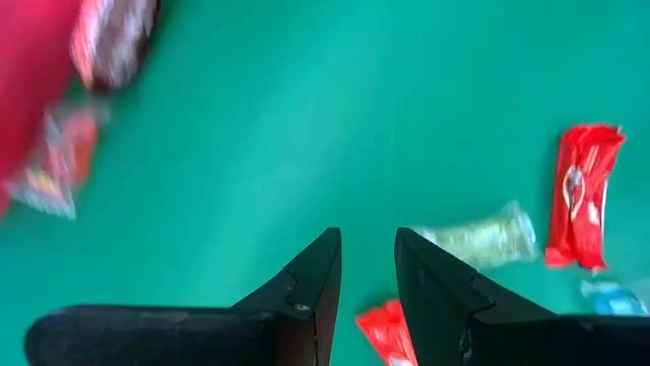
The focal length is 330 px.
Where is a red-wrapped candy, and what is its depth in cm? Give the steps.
Position in the image: (592, 141)
Edges: (574, 261), (595, 124)
Apparent span = √((595 − 574)² + (261 − 124)²) = 139 px
True span ≈ 8.6 cm
Distance from the camera = focal length × true span ÷ apparent span = 330 × 8.6 ÷ 139 = 20.4 cm
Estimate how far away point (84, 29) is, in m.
0.194
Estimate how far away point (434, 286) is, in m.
0.070
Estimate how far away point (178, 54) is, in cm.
22.0
